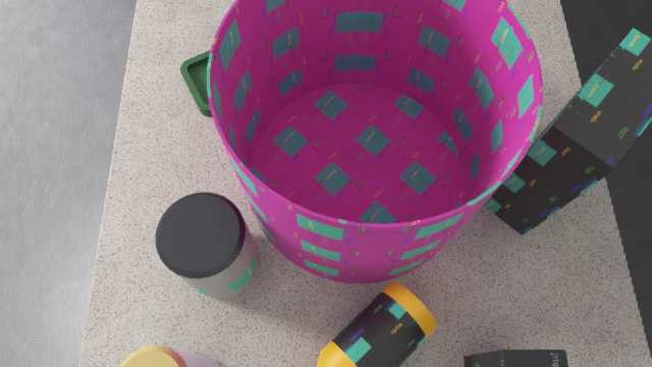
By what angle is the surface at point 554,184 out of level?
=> 90°
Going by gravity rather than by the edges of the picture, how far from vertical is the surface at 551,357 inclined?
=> 90°
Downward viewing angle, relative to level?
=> 68°
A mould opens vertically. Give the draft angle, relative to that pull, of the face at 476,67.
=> 0°
